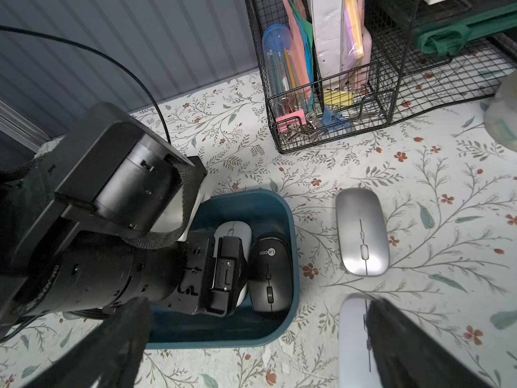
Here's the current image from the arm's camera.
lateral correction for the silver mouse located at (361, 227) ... Right.
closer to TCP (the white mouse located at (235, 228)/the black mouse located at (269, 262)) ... The black mouse.
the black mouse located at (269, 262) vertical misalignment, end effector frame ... Down by 12.8 cm.
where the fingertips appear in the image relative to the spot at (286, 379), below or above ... Above.
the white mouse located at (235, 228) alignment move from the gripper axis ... Left by 4.0 cm; down by 12.5 cm.
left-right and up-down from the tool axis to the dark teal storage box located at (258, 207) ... Left by 0.6 cm; down by 9.5 cm.
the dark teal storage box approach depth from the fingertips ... 21.7 cm.
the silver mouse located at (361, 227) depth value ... 28.8 cm.
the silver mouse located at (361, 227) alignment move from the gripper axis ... Right by 12.3 cm; down by 9.2 cm.
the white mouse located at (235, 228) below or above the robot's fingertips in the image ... Above.
